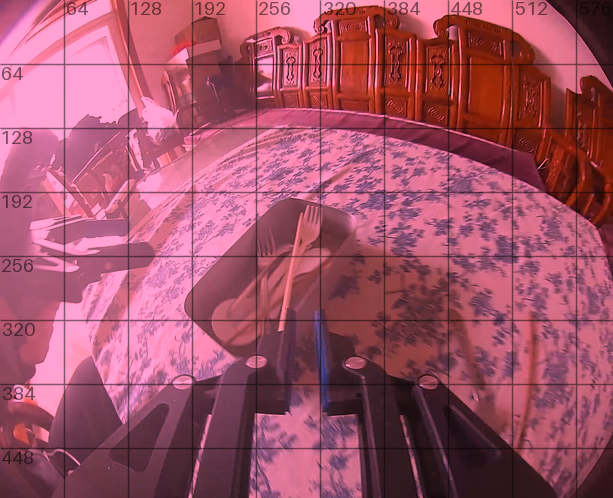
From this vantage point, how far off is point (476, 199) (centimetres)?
34.2 centimetres.

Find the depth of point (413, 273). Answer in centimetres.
27.2 centimetres.

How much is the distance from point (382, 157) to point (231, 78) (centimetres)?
172.9 centimetres.

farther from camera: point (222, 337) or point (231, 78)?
Point (231, 78).

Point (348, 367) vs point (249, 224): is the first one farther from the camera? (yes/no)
No.

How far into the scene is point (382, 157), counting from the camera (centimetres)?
46.8 centimetres.

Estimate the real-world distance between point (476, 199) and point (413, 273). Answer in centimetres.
23.3 centimetres.

